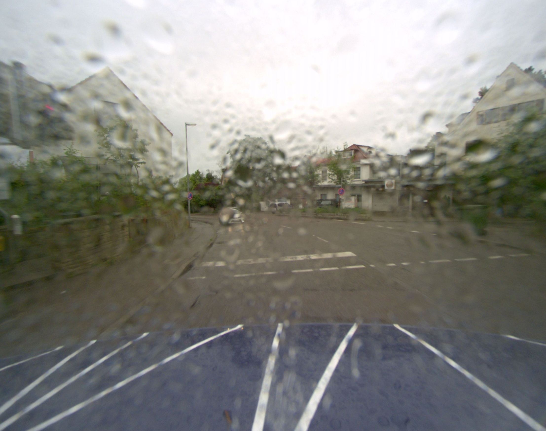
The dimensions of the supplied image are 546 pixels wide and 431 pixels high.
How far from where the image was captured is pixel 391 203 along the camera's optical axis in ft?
87.6

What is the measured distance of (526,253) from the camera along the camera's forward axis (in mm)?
5919

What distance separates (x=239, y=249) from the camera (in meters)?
9.42

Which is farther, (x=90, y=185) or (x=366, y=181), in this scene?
(x=366, y=181)

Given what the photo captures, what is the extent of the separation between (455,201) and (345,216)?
12.3m

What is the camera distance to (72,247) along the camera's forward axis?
197 inches

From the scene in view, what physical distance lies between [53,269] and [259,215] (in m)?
28.1

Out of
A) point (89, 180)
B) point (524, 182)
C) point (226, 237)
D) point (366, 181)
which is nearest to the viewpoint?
point (89, 180)

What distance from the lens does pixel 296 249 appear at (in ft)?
30.9

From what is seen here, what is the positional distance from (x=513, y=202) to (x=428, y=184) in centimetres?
713

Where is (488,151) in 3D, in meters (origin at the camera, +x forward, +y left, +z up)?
(17.18, -17.25, 5.09)

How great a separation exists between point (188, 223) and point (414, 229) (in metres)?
16.2

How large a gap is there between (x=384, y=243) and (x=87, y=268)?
963 centimetres

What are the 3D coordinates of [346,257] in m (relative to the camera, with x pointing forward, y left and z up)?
(7.27, -2.42, -1.38)

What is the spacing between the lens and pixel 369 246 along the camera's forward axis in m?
8.84

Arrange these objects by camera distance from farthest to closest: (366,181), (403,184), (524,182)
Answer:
(366,181) > (403,184) > (524,182)

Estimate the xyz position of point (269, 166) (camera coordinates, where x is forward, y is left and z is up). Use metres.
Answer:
(45.67, 0.58, 10.03)

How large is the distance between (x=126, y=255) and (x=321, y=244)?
7.23m

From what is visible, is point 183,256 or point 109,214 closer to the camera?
point 183,256

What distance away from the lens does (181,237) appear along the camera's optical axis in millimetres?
12904

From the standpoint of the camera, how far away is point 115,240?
6.34 metres

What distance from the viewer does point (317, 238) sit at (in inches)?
462
